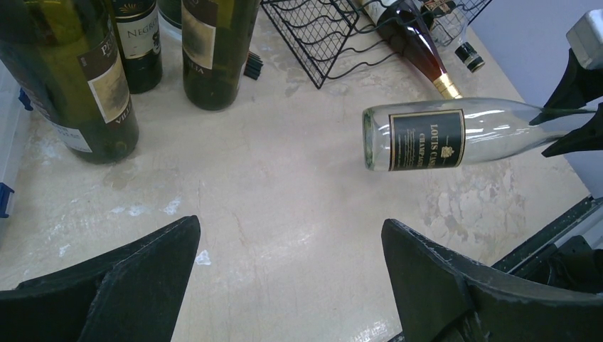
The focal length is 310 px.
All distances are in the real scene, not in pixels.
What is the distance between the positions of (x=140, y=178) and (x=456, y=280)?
14.24 inches

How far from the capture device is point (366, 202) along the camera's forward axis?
0.449 metres

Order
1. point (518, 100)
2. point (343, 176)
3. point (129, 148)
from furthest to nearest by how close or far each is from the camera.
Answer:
point (518, 100) > point (343, 176) > point (129, 148)

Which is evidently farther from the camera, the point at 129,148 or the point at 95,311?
the point at 129,148

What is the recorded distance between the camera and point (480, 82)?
677 mm

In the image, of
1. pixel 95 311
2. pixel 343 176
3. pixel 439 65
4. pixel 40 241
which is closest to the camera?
pixel 95 311

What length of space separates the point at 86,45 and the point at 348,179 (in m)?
0.339

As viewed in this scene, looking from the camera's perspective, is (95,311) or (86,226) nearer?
(95,311)

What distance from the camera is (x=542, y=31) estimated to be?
690 millimetres

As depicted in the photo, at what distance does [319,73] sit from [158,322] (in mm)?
473

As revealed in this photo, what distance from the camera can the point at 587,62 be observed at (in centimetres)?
24.6

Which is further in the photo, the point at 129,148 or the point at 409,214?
the point at 409,214

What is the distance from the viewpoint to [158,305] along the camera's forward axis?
0.106 metres

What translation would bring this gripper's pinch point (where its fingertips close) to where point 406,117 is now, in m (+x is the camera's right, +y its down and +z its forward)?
(0.121, -0.085, 0.196)

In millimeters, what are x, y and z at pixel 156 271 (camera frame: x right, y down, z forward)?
(-51, 34, 104)

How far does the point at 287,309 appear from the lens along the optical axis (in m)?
0.353

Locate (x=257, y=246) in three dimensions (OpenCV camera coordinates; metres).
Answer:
(-0.058, 0.089, 0.370)

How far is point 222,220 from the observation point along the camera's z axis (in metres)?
0.369

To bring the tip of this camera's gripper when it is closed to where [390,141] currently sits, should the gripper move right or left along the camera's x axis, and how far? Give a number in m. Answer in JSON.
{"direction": "right", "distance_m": 0.102}

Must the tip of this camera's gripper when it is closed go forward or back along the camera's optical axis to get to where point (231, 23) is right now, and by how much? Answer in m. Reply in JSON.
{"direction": "forward", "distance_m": 0.148}

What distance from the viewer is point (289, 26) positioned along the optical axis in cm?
53.7

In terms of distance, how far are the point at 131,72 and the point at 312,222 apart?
285mm

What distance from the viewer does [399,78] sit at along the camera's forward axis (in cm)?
58.7

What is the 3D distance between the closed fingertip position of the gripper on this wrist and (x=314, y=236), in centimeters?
26.0

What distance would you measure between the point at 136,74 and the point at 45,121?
11.2cm

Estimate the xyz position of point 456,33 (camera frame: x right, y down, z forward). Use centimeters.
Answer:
(29.6, -27.1, 59.5)

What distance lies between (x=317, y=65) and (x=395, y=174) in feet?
0.739
